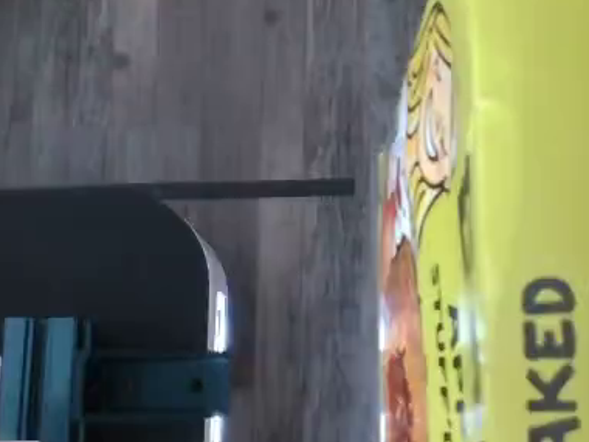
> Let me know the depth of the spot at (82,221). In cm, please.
66.7 cm
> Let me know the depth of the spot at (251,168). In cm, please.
102.1 cm
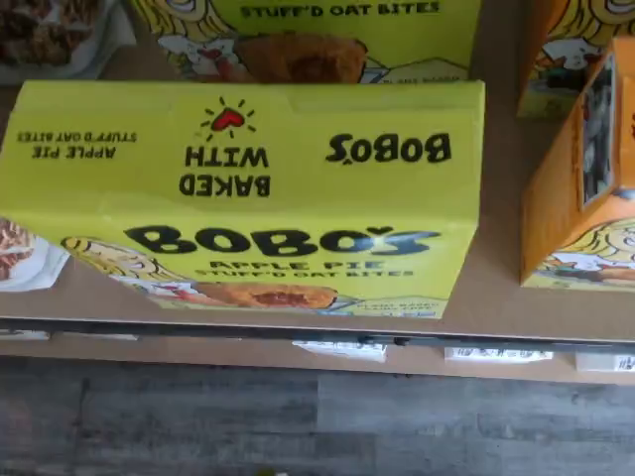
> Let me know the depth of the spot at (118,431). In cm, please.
106.0 cm
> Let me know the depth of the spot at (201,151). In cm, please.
18.8 cm
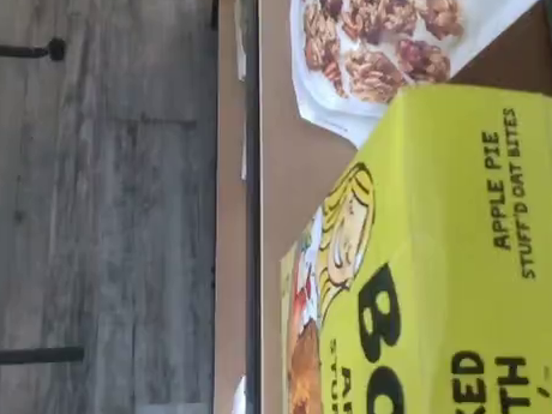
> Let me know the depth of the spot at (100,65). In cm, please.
115.4 cm
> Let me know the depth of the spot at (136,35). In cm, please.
118.2 cm
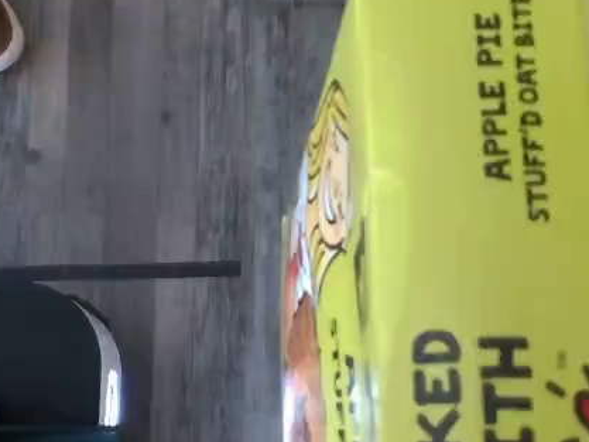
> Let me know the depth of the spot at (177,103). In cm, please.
108.7 cm
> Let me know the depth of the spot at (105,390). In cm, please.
66.5 cm
